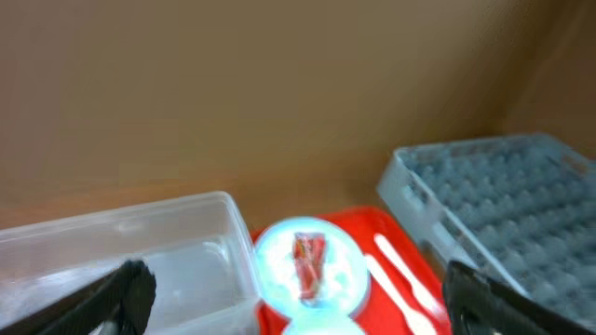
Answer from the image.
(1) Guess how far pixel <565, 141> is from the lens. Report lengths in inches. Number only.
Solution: 31.6
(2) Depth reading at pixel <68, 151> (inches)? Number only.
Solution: 19.0
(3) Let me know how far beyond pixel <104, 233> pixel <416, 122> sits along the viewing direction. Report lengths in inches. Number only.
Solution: 14.8
